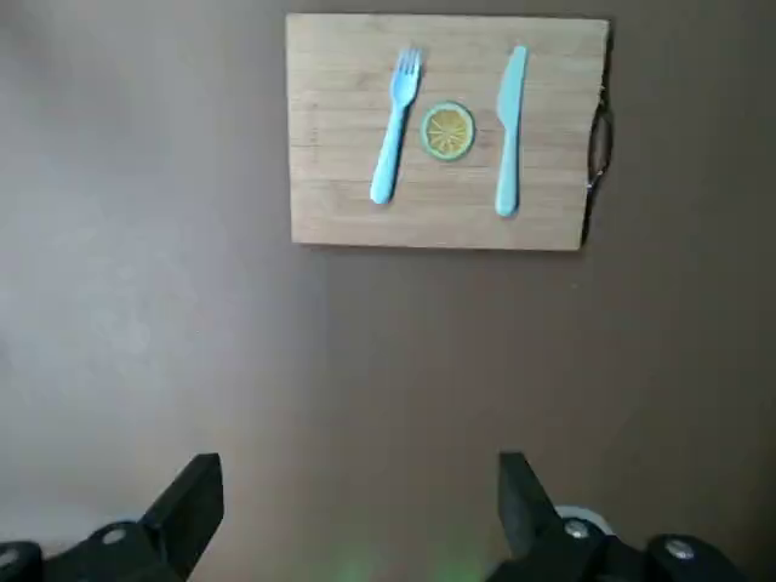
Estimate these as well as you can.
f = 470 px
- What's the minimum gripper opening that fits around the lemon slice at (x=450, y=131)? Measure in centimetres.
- 5.9 cm
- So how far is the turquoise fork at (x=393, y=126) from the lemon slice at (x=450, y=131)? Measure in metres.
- 0.062 m
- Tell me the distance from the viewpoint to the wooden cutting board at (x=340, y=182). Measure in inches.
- 20.6 in
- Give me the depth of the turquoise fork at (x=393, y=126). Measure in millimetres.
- 502 mm
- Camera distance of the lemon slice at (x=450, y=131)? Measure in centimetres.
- 50.4 cm
